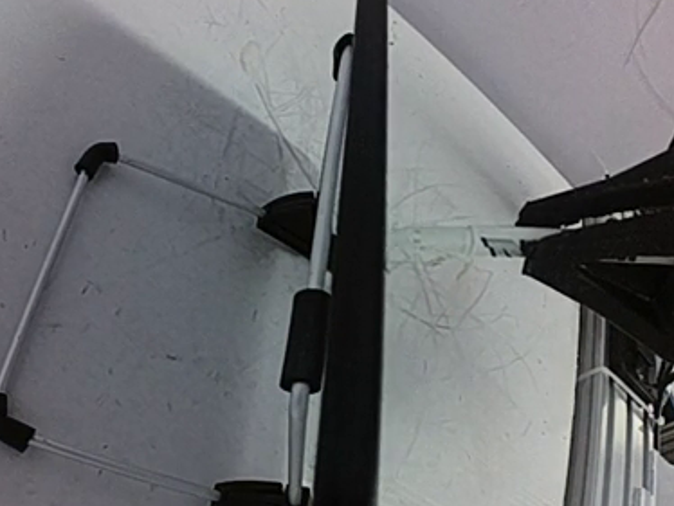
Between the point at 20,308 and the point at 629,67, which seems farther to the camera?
the point at 629,67

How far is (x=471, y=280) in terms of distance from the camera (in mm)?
441

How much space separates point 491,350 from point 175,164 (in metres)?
0.244

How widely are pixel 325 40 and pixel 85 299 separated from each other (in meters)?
0.323

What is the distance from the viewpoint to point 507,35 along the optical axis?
24.50 inches

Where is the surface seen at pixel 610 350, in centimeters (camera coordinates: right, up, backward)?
(23.9, -8.4, -49.7)

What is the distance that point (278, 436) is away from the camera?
282 millimetres

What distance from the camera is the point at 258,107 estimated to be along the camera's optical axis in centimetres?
39.5

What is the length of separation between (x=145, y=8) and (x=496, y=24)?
0.395 meters

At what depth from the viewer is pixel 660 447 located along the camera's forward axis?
1.592ft

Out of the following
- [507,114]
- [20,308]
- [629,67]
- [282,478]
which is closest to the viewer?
[20,308]

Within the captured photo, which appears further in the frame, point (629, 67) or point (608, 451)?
point (629, 67)

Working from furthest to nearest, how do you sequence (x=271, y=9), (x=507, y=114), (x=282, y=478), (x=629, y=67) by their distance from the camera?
(x=507, y=114)
(x=629, y=67)
(x=271, y=9)
(x=282, y=478)

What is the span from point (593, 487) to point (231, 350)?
0.934 ft

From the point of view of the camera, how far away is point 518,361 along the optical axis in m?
0.428

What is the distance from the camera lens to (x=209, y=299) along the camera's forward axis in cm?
29.8

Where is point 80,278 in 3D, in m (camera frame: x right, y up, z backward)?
(-0.116, -0.011, -0.260)

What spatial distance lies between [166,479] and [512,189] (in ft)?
1.401

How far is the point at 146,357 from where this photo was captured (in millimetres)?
261

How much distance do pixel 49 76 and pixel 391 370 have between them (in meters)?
0.255

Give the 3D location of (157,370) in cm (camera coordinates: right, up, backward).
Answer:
(-8.0, -5.2, -26.1)

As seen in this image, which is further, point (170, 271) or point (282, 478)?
point (170, 271)

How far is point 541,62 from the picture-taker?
0.627 meters
